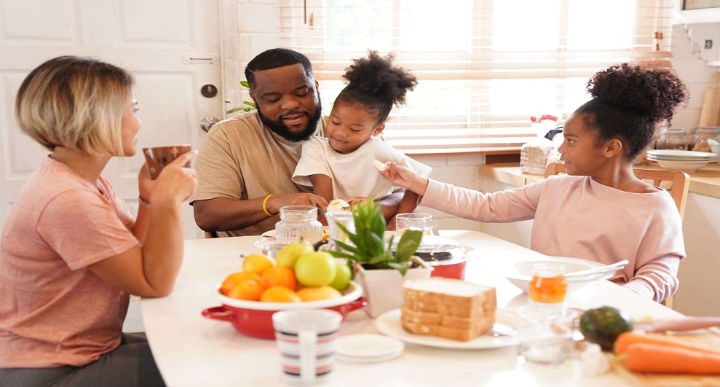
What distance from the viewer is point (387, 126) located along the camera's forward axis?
3.74 m

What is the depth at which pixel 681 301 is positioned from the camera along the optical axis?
322 cm

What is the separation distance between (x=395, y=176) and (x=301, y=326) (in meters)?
1.36

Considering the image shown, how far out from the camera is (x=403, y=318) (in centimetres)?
126

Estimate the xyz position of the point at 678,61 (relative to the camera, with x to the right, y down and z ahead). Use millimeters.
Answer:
(1780, -737, 3948)

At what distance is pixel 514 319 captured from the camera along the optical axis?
1.32m

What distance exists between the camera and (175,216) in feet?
5.11

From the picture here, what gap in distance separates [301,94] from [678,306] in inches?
79.2

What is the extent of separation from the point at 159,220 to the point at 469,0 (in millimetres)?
2659

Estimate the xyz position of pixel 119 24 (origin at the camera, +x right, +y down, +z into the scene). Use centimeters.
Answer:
(-117, -82, 342)

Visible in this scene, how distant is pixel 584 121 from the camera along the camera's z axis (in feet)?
7.03

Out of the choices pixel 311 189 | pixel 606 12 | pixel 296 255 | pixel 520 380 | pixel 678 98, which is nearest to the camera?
pixel 520 380

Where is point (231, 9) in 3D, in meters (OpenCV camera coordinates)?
(-0.63, -0.90, 3.46)

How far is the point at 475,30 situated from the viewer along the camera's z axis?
3744 mm

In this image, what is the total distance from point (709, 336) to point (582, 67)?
2.90 m

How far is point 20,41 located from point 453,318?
2912 mm

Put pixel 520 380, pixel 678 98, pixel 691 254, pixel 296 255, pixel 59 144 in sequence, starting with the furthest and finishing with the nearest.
pixel 691 254 → pixel 678 98 → pixel 59 144 → pixel 296 255 → pixel 520 380

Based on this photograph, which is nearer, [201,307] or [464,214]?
[201,307]

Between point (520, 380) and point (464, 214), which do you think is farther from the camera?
point (464, 214)

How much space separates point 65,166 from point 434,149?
2447 millimetres

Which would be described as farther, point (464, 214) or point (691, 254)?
point (691, 254)

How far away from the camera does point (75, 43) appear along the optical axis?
3.39 meters

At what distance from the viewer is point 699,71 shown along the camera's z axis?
3.96m
